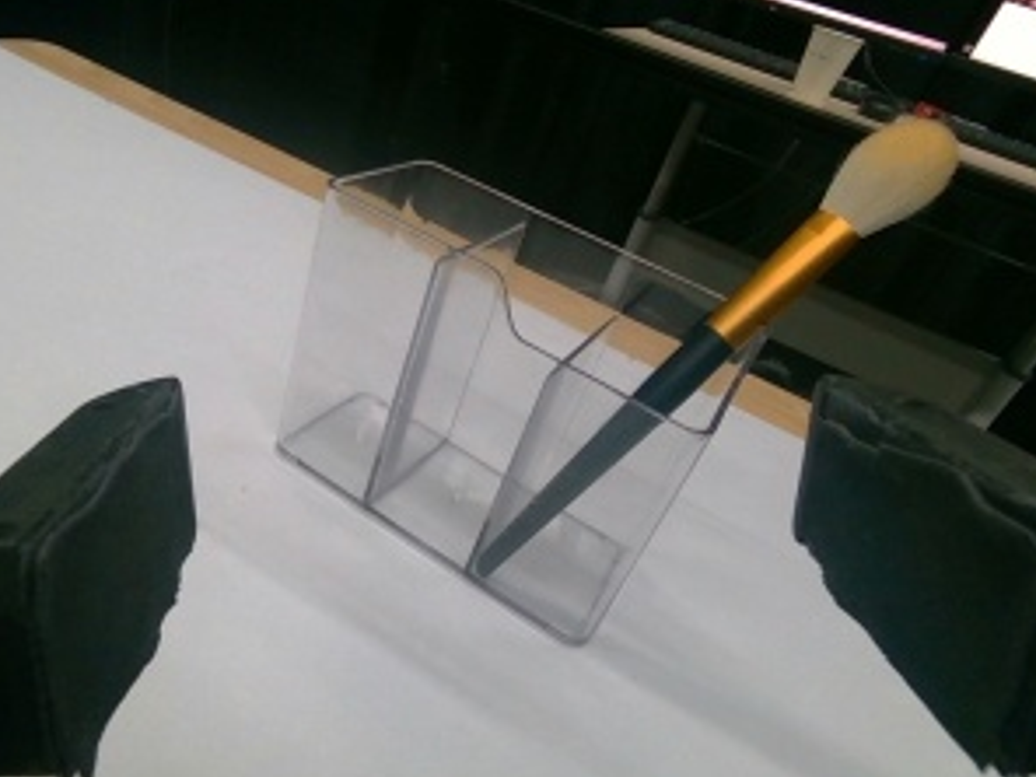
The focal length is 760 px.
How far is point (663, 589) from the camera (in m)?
0.272
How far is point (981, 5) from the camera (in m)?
1.319
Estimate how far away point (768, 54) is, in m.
1.568
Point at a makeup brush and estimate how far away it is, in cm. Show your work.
Location: (894, 176)
Opposite edges: (516, 551), (944, 123)
Apparent size = √((944 - 516)² + (551 - 123)²) = 605 px
Real size ≈ 16.9 cm
Distance = focal length · real size / apparent size = 760 · 16.9 / 605 = 21.2 cm
